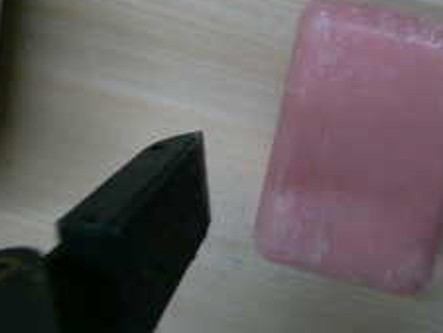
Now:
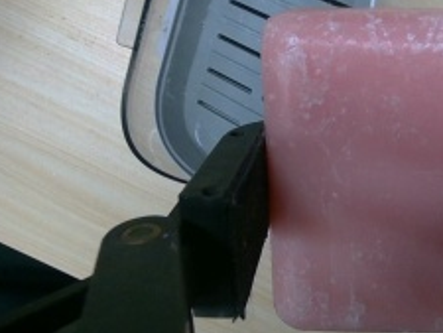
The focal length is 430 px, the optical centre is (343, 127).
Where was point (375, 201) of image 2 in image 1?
moved
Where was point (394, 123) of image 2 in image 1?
moved
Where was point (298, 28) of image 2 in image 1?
moved
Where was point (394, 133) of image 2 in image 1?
moved
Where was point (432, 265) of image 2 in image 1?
moved
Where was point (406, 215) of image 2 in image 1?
moved
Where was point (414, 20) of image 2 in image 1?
moved
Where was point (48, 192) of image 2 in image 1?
out of view
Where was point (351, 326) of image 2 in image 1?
moved
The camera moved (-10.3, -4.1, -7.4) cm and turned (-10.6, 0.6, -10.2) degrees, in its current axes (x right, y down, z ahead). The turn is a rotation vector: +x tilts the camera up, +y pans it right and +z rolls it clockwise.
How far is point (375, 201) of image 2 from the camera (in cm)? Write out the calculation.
Same point in image 1: it moved, so can't triangulate
Estimated depth ≈ 8.5 cm
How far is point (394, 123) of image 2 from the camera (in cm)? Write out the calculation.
Same point in image 1: it moved, so can't triangulate
Estimated depth ≈ 8.0 cm
